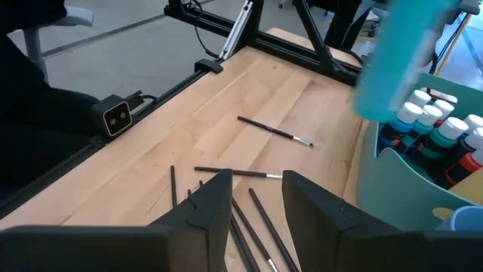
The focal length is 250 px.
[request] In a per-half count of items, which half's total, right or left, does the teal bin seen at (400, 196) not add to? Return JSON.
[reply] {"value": "left"}
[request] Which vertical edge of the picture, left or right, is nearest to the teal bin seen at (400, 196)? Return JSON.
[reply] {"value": "right"}
